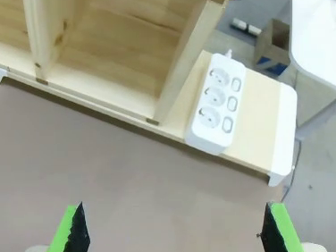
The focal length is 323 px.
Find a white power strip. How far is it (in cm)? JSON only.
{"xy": [215, 98], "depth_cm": 52.1}
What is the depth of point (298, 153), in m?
1.744
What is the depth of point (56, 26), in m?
0.438
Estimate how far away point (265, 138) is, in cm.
56.2
